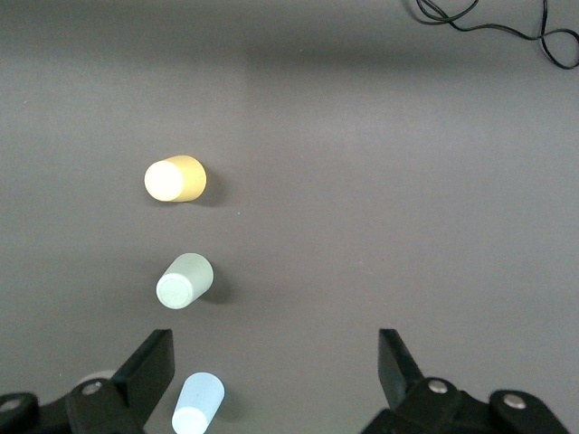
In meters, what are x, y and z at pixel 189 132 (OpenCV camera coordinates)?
(-0.166, -0.139, 0.565)

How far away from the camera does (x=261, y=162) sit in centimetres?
57.1

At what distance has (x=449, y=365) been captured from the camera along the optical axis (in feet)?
2.05

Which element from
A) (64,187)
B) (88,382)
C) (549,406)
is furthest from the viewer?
(549,406)

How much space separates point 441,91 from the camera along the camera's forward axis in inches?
21.60

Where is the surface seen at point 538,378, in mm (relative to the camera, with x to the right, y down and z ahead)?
(445, 289, 625)

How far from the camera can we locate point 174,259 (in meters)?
0.60

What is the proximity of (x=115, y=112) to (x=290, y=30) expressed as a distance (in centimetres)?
30.9

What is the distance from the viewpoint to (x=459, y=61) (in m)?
0.54

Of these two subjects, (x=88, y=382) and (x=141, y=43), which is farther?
(x=141, y=43)

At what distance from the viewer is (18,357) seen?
0.64 metres

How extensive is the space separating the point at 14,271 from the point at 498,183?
0.84 m

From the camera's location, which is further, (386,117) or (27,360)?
(27,360)

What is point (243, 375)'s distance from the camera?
63.5 cm

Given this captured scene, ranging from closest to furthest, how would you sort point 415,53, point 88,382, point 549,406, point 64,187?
point 88,382
point 415,53
point 64,187
point 549,406

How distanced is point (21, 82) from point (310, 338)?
63.9 centimetres

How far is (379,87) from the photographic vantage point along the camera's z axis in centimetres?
54.9

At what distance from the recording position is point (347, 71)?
0.55 m

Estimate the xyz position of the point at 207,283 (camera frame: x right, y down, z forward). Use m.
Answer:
(-0.140, 0.108, 0.583)

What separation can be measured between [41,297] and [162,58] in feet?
1.53

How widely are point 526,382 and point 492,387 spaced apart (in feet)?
0.20

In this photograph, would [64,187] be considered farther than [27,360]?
No

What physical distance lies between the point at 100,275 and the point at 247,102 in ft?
1.28
